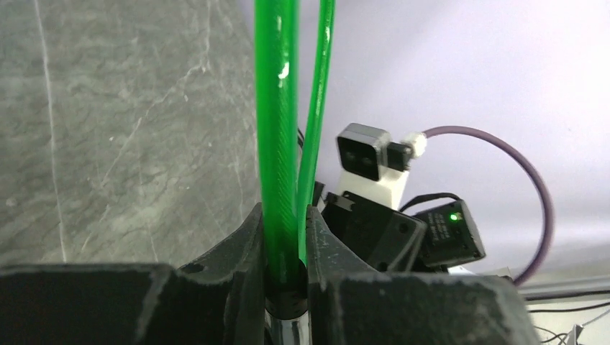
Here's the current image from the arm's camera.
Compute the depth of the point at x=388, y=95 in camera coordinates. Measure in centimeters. Roughly 61.7 cm.
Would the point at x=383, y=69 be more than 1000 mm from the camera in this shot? no
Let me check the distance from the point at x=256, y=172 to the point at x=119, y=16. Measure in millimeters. Just about 265 mm.
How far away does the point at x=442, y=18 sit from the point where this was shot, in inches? The depth is 21.6 in.
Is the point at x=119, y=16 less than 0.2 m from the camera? no
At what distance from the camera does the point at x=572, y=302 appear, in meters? About 0.597 m.
